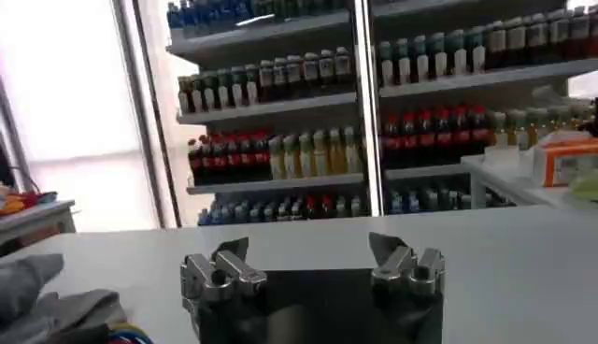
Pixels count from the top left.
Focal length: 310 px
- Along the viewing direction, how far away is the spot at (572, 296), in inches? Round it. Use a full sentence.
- From the lens, the spot at (572, 296) is about 14 inches away.
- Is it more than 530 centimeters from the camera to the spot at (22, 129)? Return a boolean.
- false
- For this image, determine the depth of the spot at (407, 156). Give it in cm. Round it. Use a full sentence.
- The spot at (407, 156) is at a depth of 138 centimeters.
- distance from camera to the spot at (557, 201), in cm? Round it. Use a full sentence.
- In this image, the depth of the spot at (557, 201) is roughly 63 centimeters.
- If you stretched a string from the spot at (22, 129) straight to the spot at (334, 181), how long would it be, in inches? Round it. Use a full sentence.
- A straight line from the spot at (22, 129) to the spot at (334, 181) would be 105 inches long.
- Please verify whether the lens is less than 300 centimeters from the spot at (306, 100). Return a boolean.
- true
